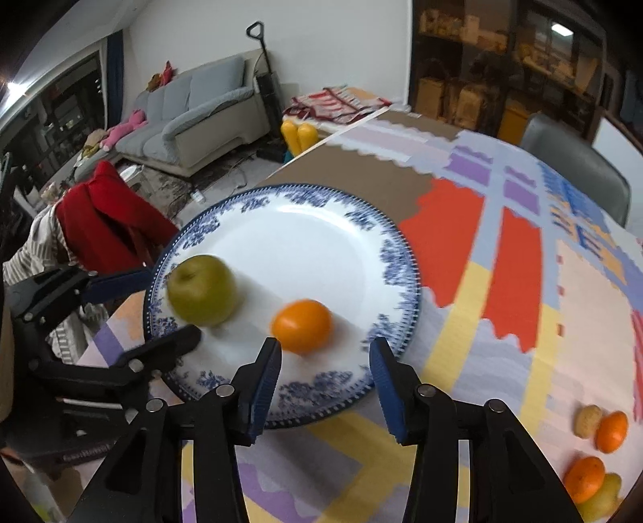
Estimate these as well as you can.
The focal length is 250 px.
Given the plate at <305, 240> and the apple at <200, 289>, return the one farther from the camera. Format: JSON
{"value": "plate"}
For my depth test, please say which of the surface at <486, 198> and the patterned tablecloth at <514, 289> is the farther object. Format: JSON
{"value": "surface at <486, 198>"}
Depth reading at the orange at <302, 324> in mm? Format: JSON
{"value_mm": 137}
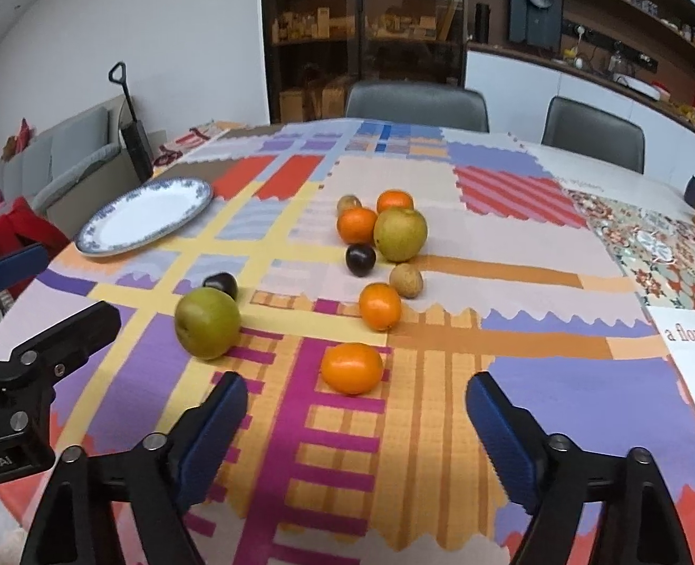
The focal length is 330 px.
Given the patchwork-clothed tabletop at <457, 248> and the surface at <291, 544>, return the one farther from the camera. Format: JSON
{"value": "patchwork-clothed tabletop at <457, 248>"}
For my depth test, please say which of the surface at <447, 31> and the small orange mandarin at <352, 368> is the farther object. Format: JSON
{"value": "surface at <447, 31>"}
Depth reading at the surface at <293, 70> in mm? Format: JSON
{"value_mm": 1245}
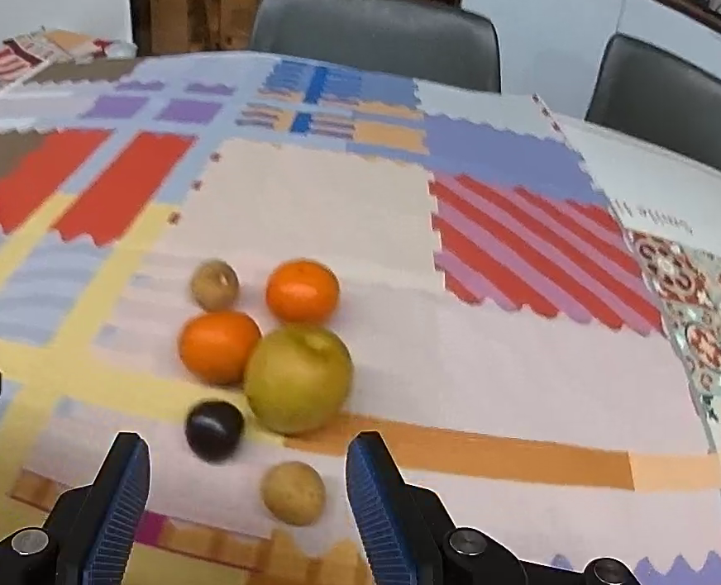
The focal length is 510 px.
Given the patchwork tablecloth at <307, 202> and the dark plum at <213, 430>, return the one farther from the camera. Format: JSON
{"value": "patchwork tablecloth"}
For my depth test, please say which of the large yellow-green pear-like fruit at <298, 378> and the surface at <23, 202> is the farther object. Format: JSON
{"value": "surface at <23, 202>"}
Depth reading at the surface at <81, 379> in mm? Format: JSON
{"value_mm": 229}
